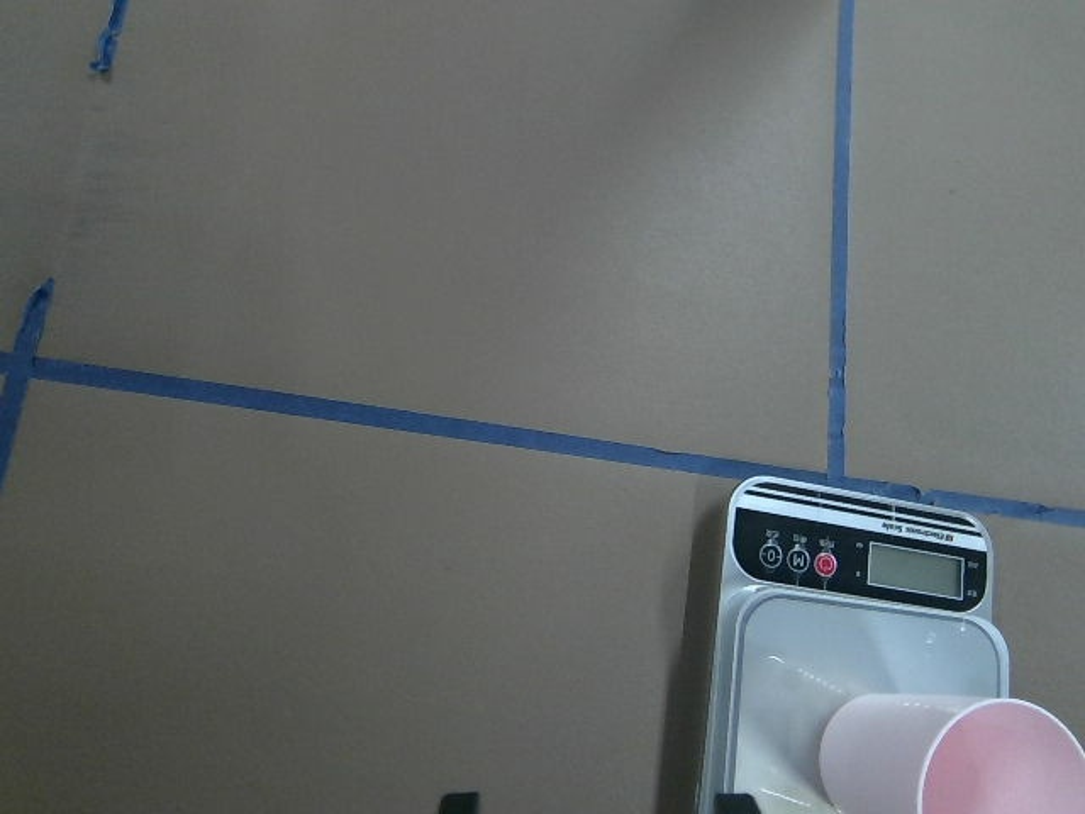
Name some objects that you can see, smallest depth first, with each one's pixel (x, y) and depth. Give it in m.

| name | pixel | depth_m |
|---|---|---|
| pink plastic cup | [882, 753] | 0.310 |
| white digital kitchen scale | [829, 597] | 0.374 |

